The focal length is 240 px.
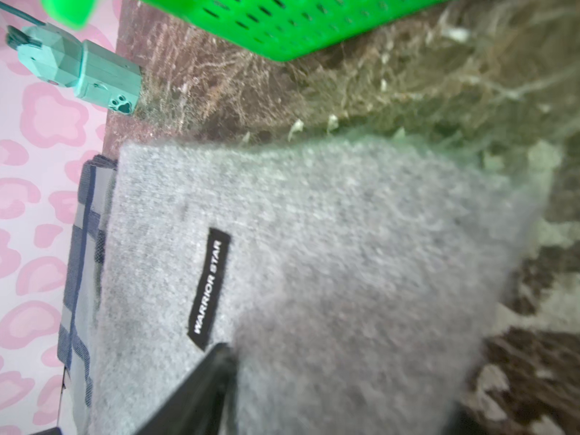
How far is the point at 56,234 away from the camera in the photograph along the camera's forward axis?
1.413 feet

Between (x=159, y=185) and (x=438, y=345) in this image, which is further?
(x=159, y=185)

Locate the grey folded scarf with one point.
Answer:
[337, 226]

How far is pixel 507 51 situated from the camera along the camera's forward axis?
0.260 feet

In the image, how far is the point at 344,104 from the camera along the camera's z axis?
0.121m

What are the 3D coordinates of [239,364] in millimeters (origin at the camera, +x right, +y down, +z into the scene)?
(-19, 51, 92)

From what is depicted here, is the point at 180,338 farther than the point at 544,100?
Yes

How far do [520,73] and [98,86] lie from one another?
383mm

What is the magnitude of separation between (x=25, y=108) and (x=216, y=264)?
18.97 inches

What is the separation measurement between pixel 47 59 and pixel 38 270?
12.69 inches

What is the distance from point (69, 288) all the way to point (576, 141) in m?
0.520

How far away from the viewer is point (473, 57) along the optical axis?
8.6 centimetres

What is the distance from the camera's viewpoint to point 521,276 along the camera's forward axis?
0.073 metres

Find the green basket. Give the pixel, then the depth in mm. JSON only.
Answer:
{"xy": [300, 23], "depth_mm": 103}

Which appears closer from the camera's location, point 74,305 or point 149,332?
point 149,332

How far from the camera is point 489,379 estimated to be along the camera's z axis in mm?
76

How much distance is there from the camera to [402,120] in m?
0.101

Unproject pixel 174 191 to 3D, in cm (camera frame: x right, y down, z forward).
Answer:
(-6.6, -1.4, 14.4)

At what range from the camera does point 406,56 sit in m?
0.102
